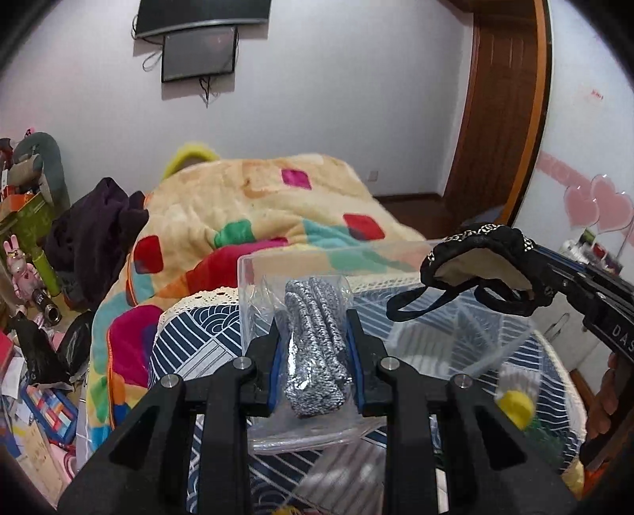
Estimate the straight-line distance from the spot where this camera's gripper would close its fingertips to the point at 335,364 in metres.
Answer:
0.043

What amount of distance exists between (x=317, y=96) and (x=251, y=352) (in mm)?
1546

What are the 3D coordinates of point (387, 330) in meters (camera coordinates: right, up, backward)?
(0.075, -0.080, -0.247)

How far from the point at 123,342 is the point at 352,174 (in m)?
0.806

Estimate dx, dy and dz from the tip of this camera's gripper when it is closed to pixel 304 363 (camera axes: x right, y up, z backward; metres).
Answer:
(-0.005, -0.008, 0.040)

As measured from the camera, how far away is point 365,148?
161.6cm

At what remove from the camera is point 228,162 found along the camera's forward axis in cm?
67.1

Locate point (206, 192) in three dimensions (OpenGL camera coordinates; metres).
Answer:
(-0.295, 0.170, -0.582)

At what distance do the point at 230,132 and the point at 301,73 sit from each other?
544 mm

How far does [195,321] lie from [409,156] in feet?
6.648

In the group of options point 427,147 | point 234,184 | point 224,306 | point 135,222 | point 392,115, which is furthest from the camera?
point 427,147

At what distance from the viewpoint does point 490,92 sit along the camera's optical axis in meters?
1.265

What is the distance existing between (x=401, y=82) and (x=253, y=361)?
1.933m

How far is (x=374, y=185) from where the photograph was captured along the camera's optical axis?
1.856 metres

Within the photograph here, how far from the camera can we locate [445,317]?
0.874 feet

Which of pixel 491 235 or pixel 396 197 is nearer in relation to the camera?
pixel 491 235

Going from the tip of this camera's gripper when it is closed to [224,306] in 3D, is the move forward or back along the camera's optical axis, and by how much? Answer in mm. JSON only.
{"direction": "forward", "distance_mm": 129}

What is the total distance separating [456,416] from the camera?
5.1cm

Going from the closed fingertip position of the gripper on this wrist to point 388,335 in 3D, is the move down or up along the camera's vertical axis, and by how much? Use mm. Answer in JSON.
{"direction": "down", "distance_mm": 50}

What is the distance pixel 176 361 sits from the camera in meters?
0.191

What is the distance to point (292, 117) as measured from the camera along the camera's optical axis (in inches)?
50.70

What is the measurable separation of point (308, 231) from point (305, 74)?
1.201 m

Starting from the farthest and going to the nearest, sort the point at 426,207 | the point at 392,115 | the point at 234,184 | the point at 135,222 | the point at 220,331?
the point at 426,207
the point at 392,115
the point at 234,184
the point at 135,222
the point at 220,331

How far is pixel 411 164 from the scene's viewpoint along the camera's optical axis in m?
1.870

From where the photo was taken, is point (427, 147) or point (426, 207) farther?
point (426, 207)

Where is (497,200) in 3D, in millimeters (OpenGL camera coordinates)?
(1454, 453, -1551)
